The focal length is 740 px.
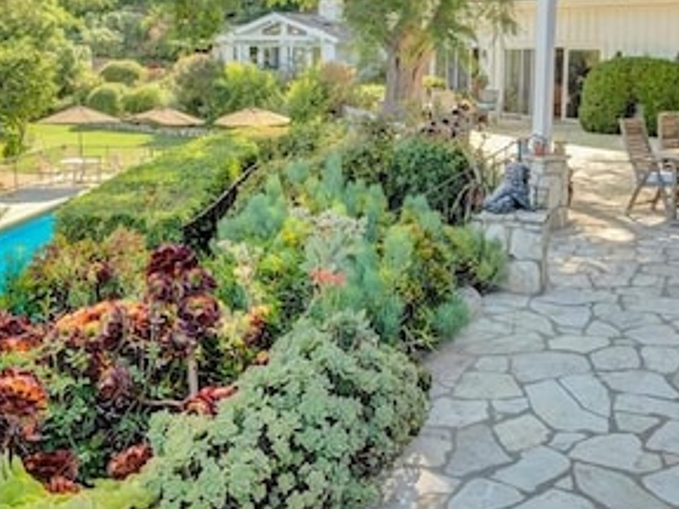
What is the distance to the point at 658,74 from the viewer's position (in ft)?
52.5

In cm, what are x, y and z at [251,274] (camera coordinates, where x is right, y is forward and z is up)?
(-52, 476, -11)

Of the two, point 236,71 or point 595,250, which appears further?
point 236,71

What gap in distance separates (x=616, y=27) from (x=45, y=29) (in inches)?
595

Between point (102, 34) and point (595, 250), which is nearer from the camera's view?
point (595, 250)

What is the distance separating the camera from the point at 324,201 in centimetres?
614

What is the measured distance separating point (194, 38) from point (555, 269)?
752 cm

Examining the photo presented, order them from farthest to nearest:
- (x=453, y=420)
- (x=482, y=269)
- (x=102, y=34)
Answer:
(x=102, y=34) > (x=482, y=269) > (x=453, y=420)

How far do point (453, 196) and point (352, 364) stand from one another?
4521 mm

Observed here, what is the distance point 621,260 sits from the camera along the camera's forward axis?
6821mm

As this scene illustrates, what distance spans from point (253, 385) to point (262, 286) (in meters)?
1.57

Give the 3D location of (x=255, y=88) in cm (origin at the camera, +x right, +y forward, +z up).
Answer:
(-262, 2441, 544)

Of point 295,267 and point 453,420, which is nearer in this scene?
point 453,420

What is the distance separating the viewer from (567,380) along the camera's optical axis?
4420 mm

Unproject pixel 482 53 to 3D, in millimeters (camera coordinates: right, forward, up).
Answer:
(4368, 21814, 6162)

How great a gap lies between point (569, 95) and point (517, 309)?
15.2m

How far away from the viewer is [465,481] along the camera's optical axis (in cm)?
346

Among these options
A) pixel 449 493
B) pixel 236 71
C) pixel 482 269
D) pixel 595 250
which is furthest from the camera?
pixel 236 71

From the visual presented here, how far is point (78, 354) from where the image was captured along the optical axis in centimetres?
369

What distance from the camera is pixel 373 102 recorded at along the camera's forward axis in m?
19.3

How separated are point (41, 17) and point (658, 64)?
1607 cm

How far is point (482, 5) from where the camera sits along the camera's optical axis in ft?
41.7

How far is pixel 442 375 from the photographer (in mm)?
4608
